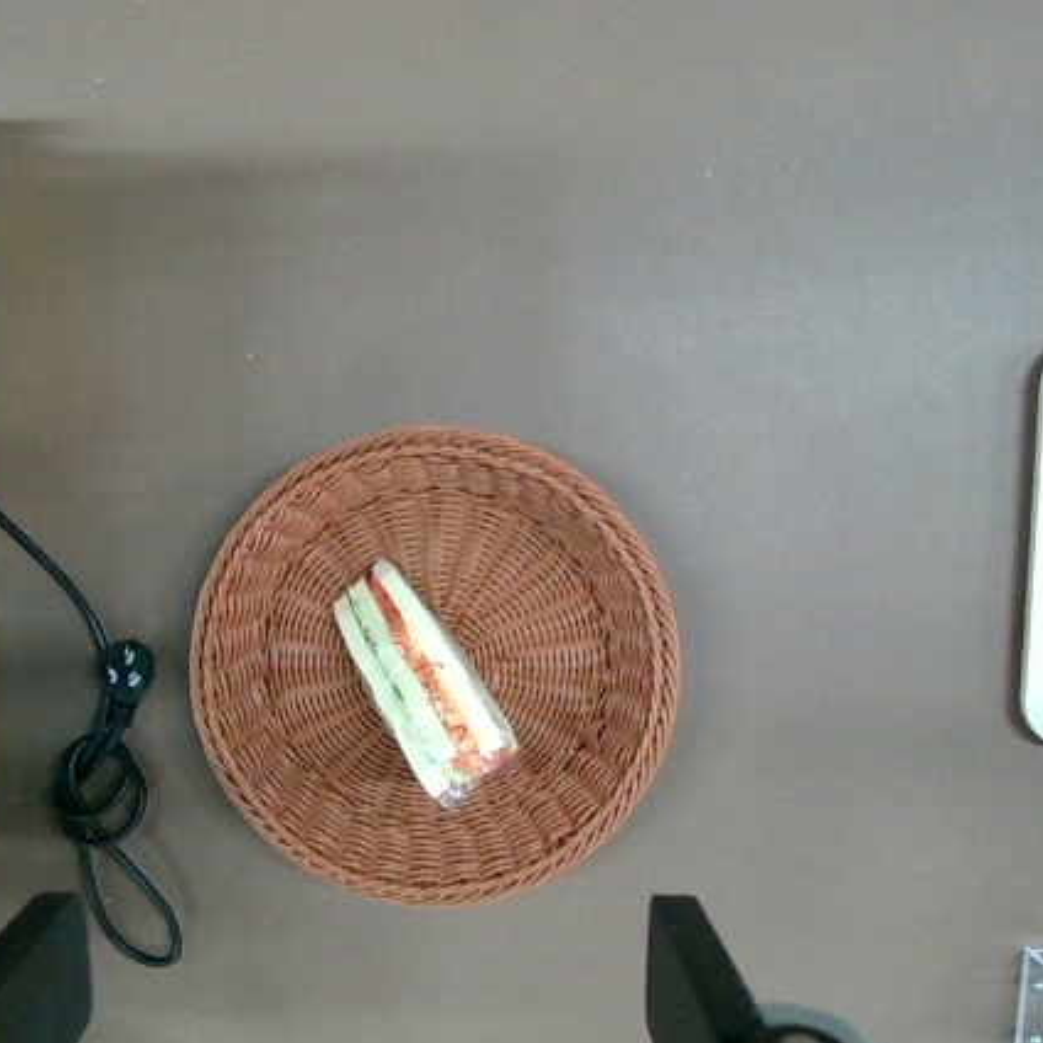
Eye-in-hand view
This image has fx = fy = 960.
[request] Tell me how wide the round reddish-brown basket near column 601, row 579 is.
[reply] 29.2 centimeters.
[request] How far into the scene is the round reddish-brown basket near column 601, row 579, counting from the camera?
[reply] 58.8 centimeters.
[request] how far apart the sandwich near column 424, row 687 and the round reddish-brown basket near column 601, row 579
[reply] 13.8 centimeters.
